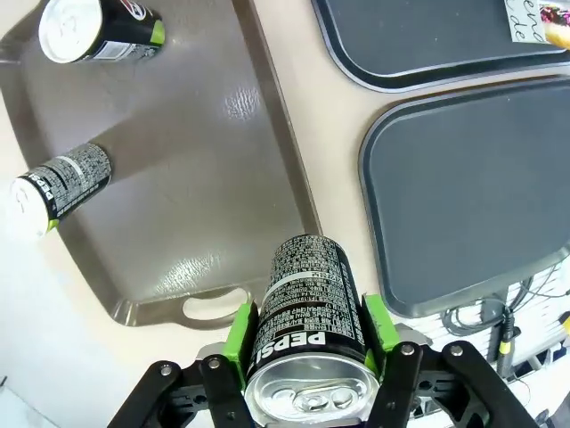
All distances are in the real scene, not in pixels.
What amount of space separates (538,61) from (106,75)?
45.5cm

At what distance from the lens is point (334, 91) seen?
0.27 meters

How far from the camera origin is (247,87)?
26.6cm

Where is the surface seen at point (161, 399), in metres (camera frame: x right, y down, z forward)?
(-0.039, 0.050, 0.082)

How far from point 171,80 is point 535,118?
0.39 metres

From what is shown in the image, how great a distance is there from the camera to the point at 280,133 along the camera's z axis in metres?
0.29

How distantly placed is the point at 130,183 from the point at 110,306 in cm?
17.1

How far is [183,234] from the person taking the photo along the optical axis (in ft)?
1.10

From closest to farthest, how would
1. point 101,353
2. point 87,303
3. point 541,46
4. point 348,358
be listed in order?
point 348,358, point 541,46, point 87,303, point 101,353

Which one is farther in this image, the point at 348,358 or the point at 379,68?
the point at 379,68

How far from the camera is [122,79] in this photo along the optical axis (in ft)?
0.83

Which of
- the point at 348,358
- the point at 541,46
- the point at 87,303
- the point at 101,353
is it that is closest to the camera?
the point at 348,358

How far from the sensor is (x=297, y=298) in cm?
12.3

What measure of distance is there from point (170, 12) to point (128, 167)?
159 mm

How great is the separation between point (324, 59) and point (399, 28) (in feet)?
0.25

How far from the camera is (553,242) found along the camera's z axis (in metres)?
0.36

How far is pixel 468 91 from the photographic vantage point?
10.54 inches

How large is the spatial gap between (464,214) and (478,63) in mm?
168

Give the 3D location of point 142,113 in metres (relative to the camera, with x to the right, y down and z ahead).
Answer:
(-0.143, -0.112, 0.271)

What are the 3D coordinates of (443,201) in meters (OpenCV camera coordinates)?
(0.166, -0.032, 0.324)

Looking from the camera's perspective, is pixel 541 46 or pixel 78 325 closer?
pixel 541 46

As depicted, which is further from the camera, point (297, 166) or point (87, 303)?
point (87, 303)

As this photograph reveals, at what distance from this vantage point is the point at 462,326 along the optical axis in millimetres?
625
